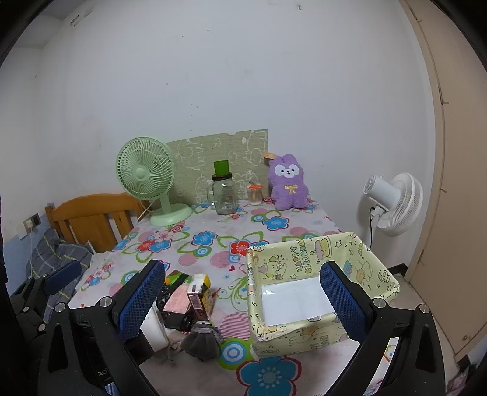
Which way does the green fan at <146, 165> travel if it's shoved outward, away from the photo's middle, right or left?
left
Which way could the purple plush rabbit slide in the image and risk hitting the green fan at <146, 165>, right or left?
left
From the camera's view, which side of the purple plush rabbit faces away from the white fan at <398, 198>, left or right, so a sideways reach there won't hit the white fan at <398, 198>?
left
